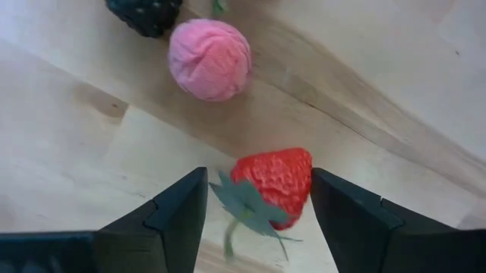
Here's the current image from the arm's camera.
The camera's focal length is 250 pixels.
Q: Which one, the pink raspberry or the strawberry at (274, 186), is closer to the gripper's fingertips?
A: strawberry
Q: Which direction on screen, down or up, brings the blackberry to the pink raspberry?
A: down
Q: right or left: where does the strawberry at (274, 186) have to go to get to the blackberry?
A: left
